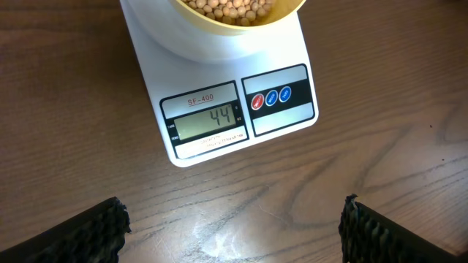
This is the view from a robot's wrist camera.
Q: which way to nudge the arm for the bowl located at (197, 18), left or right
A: Relative to my fingers, the bowl located at (197, 18) is on my left.
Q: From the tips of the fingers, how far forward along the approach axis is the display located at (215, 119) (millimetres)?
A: The display located at (215, 119) lies ahead of the gripper tips, along the gripper axis, by 123 mm.
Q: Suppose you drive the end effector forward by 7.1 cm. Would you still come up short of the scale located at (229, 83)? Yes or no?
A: yes
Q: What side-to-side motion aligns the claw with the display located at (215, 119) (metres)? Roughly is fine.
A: The horizontal offset in the image from the tool tip to the display located at (215, 119) is 0.02 m to the left.
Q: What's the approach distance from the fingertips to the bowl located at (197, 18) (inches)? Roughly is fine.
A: The approach-axis offset between the TCP and the bowl located at (197, 18) is 3 in.
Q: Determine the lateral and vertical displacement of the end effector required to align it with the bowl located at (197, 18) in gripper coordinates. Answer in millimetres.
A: To line the gripper up with the bowl located at (197, 18) in its own frame, it should move 22 mm to the left and 71 mm up.
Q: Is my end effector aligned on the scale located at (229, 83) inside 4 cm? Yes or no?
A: yes
